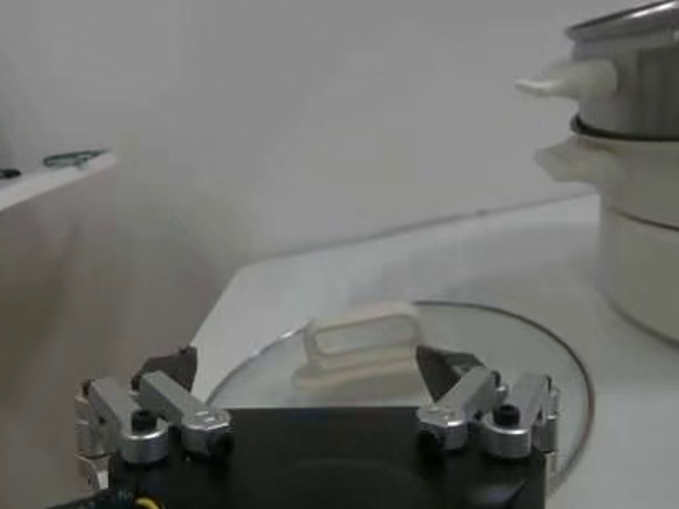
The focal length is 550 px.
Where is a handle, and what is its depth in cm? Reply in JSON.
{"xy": [579, 82], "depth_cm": 34.7}
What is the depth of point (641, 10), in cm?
46.4
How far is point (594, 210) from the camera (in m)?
0.65
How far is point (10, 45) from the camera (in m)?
0.80
